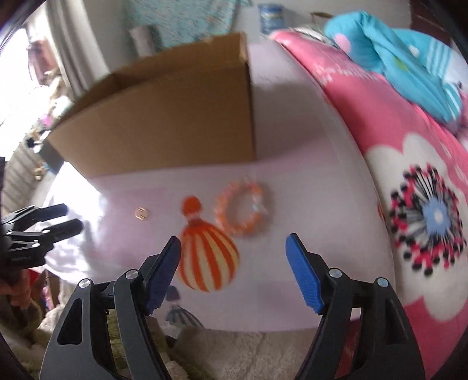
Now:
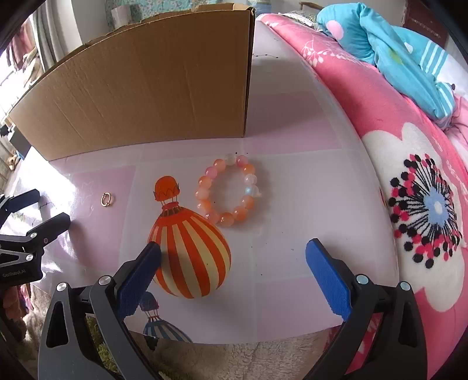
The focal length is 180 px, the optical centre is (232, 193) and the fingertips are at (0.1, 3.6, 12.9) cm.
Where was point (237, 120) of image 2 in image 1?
[246, 150]
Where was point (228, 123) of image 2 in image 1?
[239, 152]
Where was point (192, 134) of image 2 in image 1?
[212, 162]
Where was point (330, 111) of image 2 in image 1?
[334, 131]
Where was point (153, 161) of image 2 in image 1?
[181, 183]
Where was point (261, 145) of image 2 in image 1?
[268, 168]
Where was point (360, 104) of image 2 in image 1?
[365, 121]
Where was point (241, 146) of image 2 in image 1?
[252, 169]
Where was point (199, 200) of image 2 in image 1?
[216, 215]
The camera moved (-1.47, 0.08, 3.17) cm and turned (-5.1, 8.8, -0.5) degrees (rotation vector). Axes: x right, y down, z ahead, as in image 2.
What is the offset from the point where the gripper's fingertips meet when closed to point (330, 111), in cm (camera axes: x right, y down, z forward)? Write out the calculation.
Same point in image 1: (334, 131)
Lens distortion: noticeable, but triangulation still works here
With the camera's turn undone = (334, 131) rotated by (5.1, -8.8, 0.5) degrees = (303, 118)
Disparity in x = 303 - 330 = -27 px
Pixels from centre = 303 - 232 = 71 px
Depth = (focal length · move right - pixels from centre · move ahead) / disparity = (180 · (-1.47) - 71 · 3.17) / (-27) = (-264.6 - 225.07) / (-27) = -489.67 / (-27) = 18.1 cm
Right of the camera ≈ 12.2 cm
Down from the camera ≈ -10.1 cm
Offset = (right, down, depth) - fingertips = (12.2, -10.1, 18.1) - (0.1, 3.6, 12.9) = (12.1, -13.7, 5.2) cm
Between the fingers? no
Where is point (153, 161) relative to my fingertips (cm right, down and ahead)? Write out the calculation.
Same point in image 1: (181, 183)
Lens distortion: small
With the camera's turn undone = (181, 183) rotated by (5.1, -8.8, 0.5) degrees = (149, 165)
Disparity in x = 149 - 153 = -4 px, too small to triangulate
Depth ≈ 14.7 cm
Right of the camera ≈ -7.0 cm
Down from the camera ≈ -2.8 cm
Offset = (right, down, depth) - fingertips = (-7.0, -2.8, 14.7) - (0.1, 3.6, 12.9) = (-7.1, -6.4, 1.8) cm
Between the fingers? no
